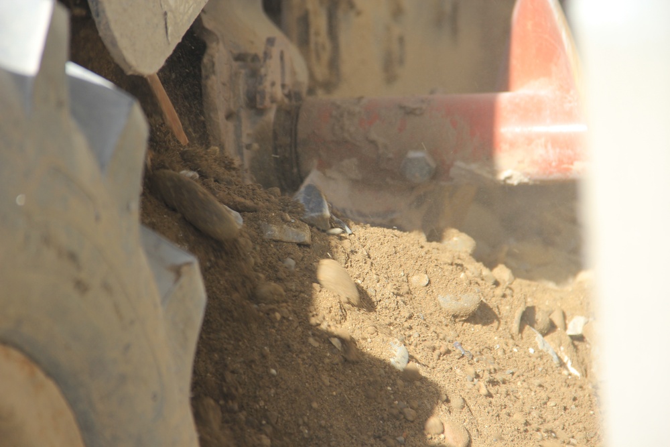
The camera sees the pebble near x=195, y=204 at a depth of one hundred twenty-nine centimetres.
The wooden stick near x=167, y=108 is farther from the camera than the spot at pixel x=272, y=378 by twenty-four centimetres.
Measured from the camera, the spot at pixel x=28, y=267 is eighty-one centimetres away.
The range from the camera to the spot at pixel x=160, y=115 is one hundred forty-three centimetres.
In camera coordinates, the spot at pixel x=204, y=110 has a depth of one hundred seventy-five centimetres.
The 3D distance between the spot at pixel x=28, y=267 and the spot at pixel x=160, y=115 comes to sixty-six centimetres.
